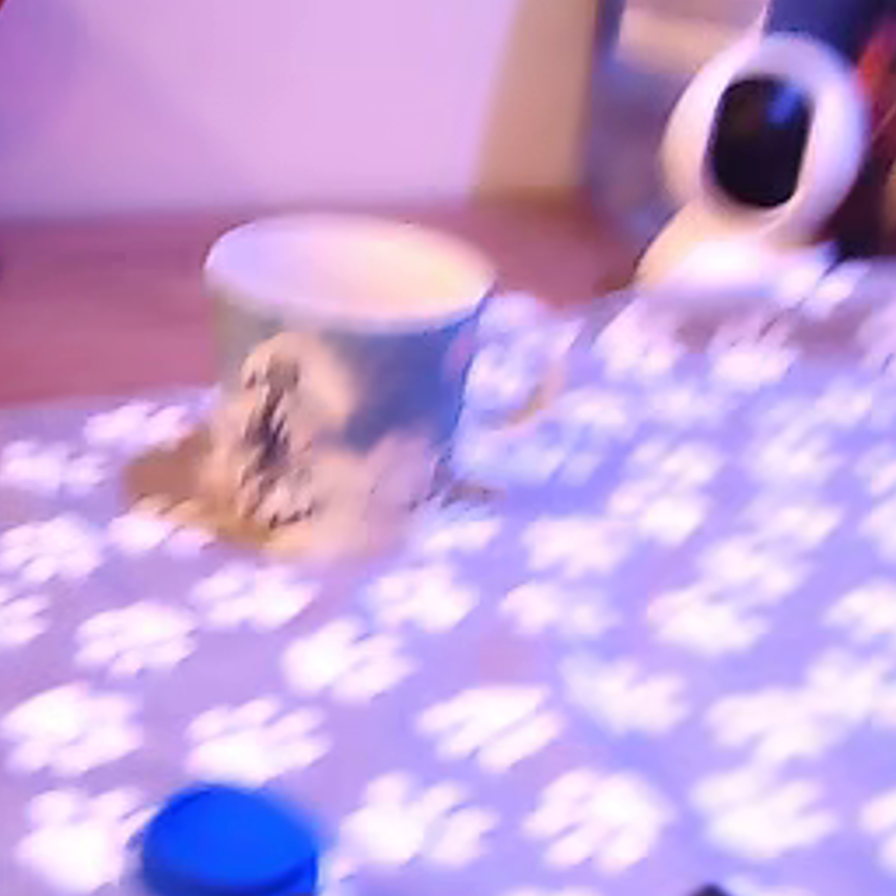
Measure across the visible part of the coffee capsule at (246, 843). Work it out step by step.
Actual size ≈ 3.3 cm
Edge pixels: (147, 892), (305, 816)
Apparent size = √((305 − 147)² + (892 − 816)²) = 175 px
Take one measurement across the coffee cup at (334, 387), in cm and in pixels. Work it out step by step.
Actual size ≈ 7.0 cm
Edge pixels: (221, 360), (456, 417)
Apparent size = √((456 − 221)² + (417 − 360)²) = 242 px
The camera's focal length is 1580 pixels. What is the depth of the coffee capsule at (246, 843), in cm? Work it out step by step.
Distance from the camera = focal length × actual size / apparent size = 1580 × 3.3 / 175 = 29.8 cm
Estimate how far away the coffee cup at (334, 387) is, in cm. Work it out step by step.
Distance from the camera = focal length × actual size / apparent size = 1580 × 7.0 / 242 = 45.7 cm
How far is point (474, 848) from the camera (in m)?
0.362
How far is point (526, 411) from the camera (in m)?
0.578
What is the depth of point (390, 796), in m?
0.375
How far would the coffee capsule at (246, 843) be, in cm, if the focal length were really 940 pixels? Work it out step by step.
Distance from the camera = focal length × actual size / apparent size = 940 × 3.3 / 175 = 17.7 cm
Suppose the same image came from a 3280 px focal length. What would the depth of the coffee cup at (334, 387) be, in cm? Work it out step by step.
Distance from the camera = focal length × actual size / apparent size = 3280 × 7.0 / 242 = 94.9 cm
